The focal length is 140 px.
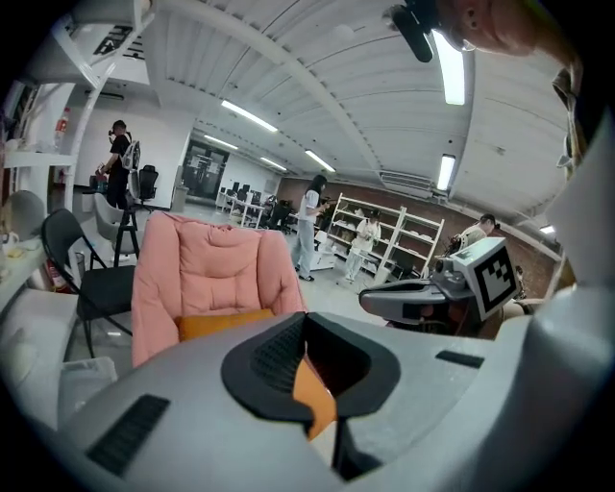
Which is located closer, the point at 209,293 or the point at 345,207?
the point at 209,293

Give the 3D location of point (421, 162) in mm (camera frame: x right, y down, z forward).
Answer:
(2474, -1703, 2361)

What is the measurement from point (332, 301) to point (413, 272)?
2.39 meters

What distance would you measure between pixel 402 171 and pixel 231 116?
465.4 centimetres

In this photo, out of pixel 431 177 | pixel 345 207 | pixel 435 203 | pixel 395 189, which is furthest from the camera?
pixel 345 207

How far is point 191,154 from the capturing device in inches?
154.74

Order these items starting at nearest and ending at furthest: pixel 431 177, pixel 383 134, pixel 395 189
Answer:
pixel 383 134 → pixel 431 177 → pixel 395 189

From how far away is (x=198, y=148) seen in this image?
12.995 feet

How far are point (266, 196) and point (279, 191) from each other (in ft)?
1.88

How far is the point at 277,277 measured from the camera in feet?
2.19

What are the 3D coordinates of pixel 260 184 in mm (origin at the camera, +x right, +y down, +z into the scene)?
(-1623, -2146, 5044)

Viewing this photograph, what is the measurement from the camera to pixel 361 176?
437.9 centimetres

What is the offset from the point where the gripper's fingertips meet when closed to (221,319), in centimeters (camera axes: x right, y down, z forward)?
(-31.5, 23.0, 34.7)

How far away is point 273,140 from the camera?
12.859ft

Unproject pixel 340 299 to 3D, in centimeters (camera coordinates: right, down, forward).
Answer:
(55.2, 87.2, 212.0)

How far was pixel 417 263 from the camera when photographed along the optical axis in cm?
314.5

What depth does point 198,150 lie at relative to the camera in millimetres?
3986

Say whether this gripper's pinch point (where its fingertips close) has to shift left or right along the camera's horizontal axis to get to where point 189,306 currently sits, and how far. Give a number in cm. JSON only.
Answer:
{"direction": "left", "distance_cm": 45.0}

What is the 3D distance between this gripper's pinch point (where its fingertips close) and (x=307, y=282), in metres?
2.21

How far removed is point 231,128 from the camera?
3506mm

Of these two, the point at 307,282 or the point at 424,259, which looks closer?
the point at 307,282

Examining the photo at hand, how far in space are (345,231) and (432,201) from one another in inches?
105.60

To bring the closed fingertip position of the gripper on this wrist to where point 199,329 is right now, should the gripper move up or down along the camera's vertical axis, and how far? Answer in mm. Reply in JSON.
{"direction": "down", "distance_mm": 222}

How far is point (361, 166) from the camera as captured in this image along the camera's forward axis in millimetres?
3899

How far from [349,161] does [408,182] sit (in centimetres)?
178.1

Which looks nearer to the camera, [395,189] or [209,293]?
[209,293]

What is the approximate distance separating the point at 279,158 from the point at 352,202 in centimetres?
306.6
